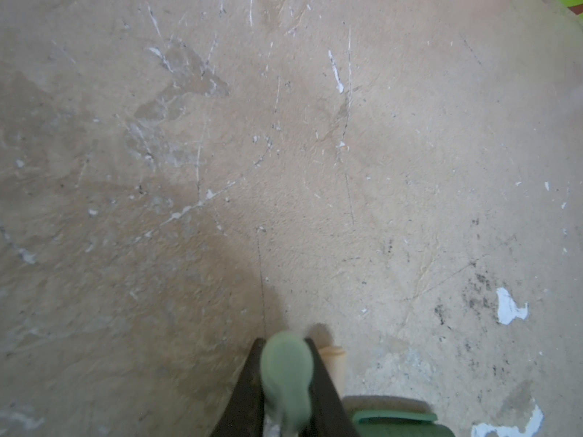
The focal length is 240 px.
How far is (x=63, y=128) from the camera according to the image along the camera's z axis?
0.295 feet

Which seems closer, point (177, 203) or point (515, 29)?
point (177, 203)

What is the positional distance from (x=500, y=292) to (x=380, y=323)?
0.10 m

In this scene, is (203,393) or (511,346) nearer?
(203,393)

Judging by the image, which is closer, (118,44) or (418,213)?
(118,44)

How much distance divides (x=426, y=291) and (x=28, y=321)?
0.566ft

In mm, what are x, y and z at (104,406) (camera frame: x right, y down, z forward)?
(-63, 59, 80)

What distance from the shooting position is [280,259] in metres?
0.11

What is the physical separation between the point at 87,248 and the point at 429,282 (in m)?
0.16

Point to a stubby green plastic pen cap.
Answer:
(286,378)

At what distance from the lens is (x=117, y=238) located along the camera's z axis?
90 millimetres

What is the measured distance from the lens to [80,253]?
8.5 cm

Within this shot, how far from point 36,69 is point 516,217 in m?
0.28

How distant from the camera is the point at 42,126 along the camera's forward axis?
8.8 cm

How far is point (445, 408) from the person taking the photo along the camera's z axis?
129mm

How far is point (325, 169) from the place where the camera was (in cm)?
13.0

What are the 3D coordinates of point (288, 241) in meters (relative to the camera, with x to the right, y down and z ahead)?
(-0.002, 0.010, 0.115)

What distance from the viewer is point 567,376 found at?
0.17 metres
